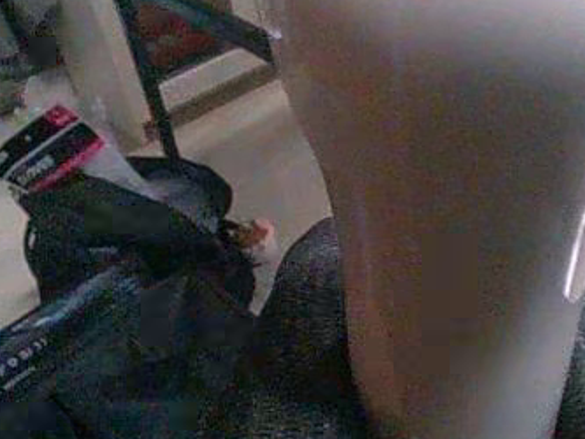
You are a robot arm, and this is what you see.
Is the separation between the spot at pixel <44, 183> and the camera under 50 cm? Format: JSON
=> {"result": false}
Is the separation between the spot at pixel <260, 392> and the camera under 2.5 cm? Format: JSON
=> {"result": false}
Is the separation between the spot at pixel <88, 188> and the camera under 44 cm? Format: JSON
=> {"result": false}
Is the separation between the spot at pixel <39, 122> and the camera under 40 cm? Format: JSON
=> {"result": false}
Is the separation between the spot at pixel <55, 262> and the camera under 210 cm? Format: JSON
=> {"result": true}
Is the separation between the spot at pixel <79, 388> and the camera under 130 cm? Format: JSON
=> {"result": true}
